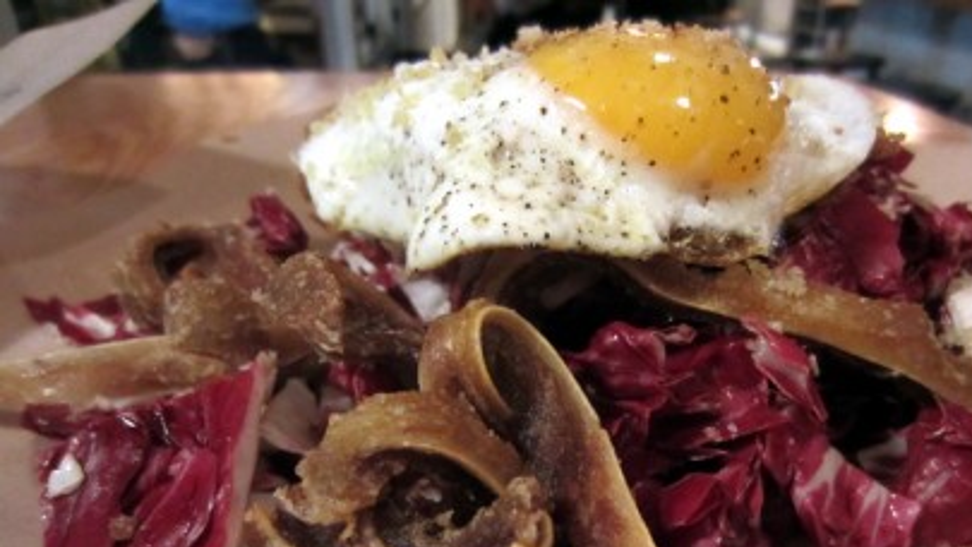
the sunny side up egg near [586, 149] measured length	9.6 centimeters
the egg yolk actual length	4.2 centimeters
the sunny side up egg near [586, 149] z distance from camera	25.3 centimeters
the egg yolk camera distance	25.2 centimeters
